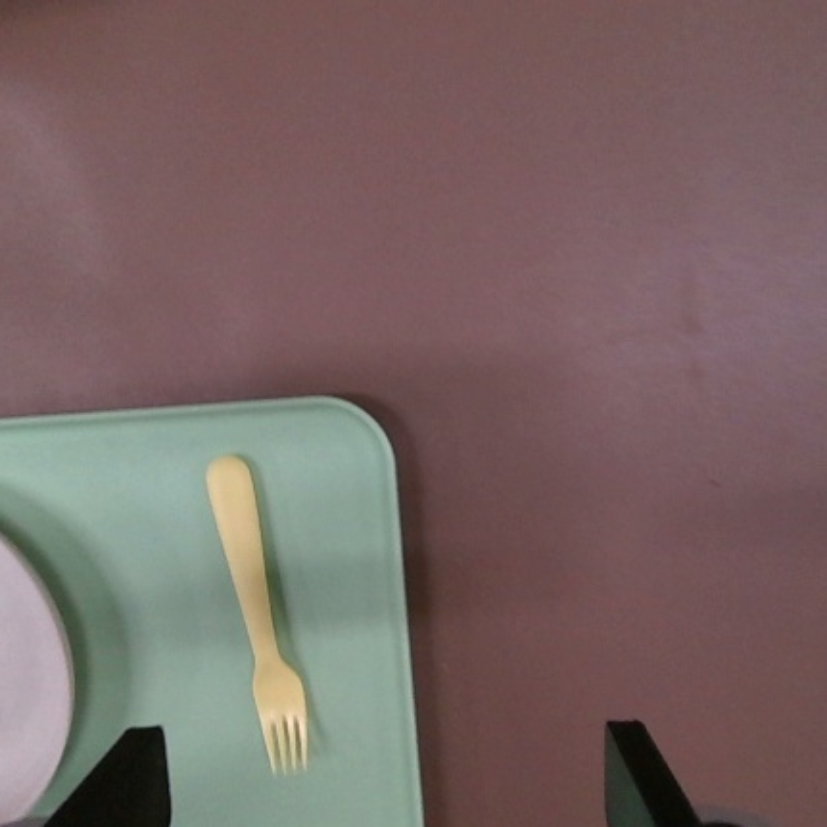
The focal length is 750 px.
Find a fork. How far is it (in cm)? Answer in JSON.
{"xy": [229, 478], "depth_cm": 35.8}
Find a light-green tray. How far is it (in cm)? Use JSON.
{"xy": [96, 494], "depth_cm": 37.0}
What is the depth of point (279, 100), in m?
0.335
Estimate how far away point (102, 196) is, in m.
0.350
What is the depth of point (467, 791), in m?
0.373
